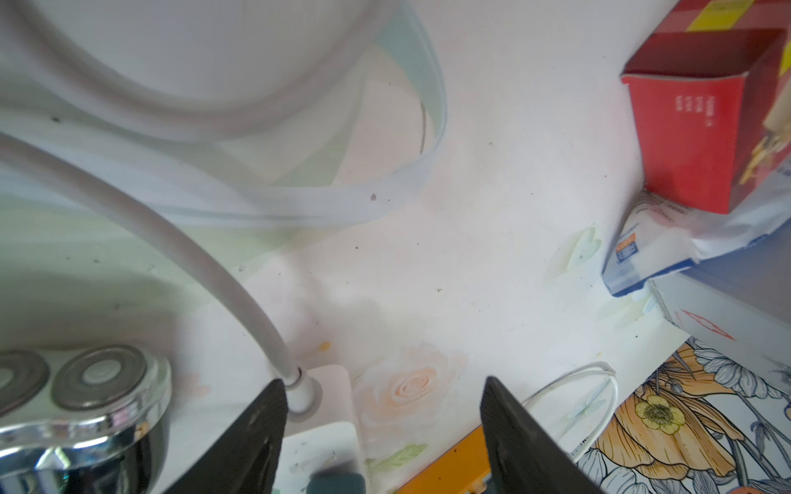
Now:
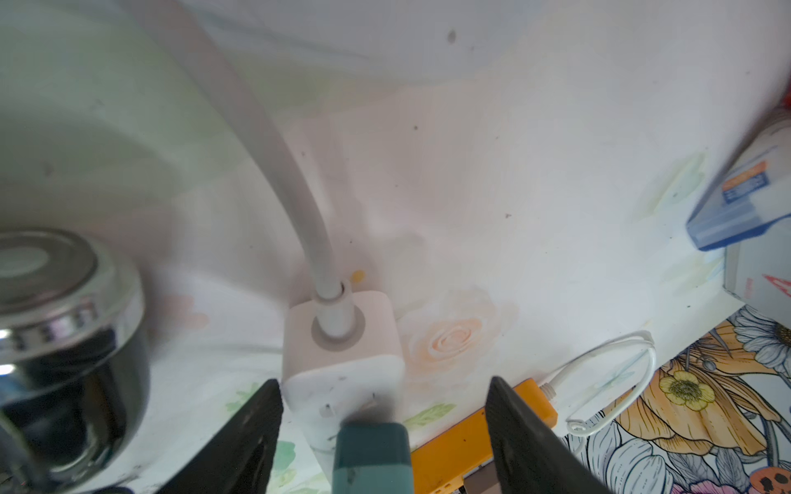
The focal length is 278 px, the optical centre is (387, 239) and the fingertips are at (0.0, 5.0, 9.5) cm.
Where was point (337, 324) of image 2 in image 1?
[297, 401]
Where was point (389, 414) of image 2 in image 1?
[351, 465]
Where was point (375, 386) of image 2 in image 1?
[334, 446]
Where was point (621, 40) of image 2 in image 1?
[494, 175]
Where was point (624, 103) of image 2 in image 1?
[510, 208]
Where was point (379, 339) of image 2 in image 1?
[334, 407]
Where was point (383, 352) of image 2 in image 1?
[336, 419]
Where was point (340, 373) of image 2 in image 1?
[302, 439]
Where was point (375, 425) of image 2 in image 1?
[340, 475]
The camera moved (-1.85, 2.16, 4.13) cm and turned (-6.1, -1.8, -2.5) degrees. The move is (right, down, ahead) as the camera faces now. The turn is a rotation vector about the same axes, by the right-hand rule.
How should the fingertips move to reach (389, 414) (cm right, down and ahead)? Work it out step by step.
Same point in image 1: (351, 465)
Lens distortion: small
Without the rotation = (351, 465) rotated by (6.1, 1.8, 2.5) degrees = (354, 417)
Disparity in x = 354 − 389 = -35 px
Pixels from centre = 354 − 387 = -33 px
Depth = (focal length × move right − pixels from centre × move ahead) ÷ disparity = (278 × (-1.85) − (-33) × 4.13) ÷ (-35) = (-514.3 − (-136.29)) ÷ (-35) = -378.01 ÷ (-35) = 10.8 cm
Right of the camera ≈ 0.1 cm
Down from the camera ≈ 6.4 cm
Offset = (right, down, depth) − fingertips = (0.1, 6.4, 10.8) − (0.0, 5.0, 9.5) = (0.1, 1.4, 1.3) cm
Is that point where the fingertips would close? maybe
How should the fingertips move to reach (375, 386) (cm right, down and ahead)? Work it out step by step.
Same point in image 1: (334, 446)
Lens distortion: small
Without the rotation = (334, 446) rotated by (6.1, 1.8, 2.5) degrees = (339, 400)
Disparity in x = 339 − 375 = -36 px
Pixels from centre = 339 − 387 = -48 px
Depth = (focal length × move right − pixels from centre × move ahead) ÷ disparity = (278 × (-1.85) − (-48) × 4.13) ÷ (-36) = (-514.3 − (-198.24)) ÷ (-36) = -316.06 ÷ (-36) = 8.8 cm
Right of the camera ≈ -0.3 cm
Down from the camera ≈ 4.4 cm
Offset = (right, down, depth) − fingertips = (-0.3, 4.4, 8.8) − (0.0, 5.0, 9.5) = (-0.3, -0.6, -0.7) cm
Is that point where the fingertips would close? yes
